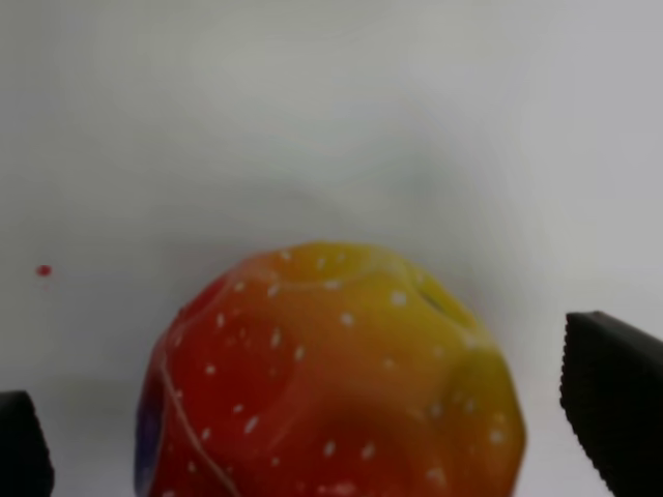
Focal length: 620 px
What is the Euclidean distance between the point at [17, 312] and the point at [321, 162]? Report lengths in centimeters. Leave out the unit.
7.3

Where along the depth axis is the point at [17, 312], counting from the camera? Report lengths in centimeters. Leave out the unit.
13.3

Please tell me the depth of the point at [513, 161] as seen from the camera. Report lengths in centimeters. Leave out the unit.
14.8

